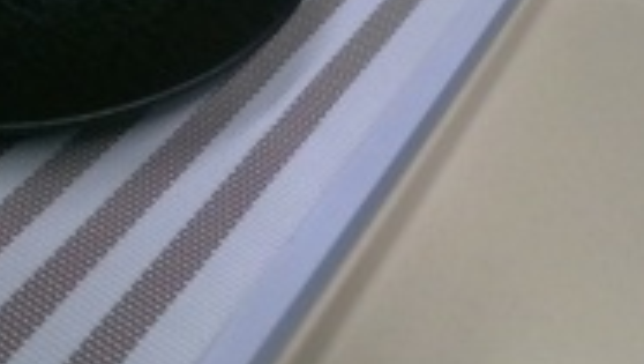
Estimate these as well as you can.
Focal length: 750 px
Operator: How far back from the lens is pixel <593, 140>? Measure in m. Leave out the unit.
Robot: 0.249
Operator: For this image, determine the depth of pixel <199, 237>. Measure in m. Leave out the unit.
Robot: 0.207
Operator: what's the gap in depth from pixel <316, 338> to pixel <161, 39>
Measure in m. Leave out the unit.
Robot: 0.044
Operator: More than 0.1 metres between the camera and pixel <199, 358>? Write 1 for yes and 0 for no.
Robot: 1
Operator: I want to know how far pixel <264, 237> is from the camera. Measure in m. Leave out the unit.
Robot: 0.211
